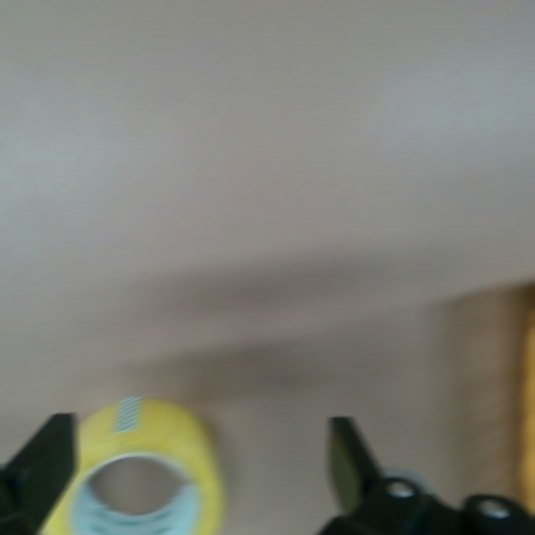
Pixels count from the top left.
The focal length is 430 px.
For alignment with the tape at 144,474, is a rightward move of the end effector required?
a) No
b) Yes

a

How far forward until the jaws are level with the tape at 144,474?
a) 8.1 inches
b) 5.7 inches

b

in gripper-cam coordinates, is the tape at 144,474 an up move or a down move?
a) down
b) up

a

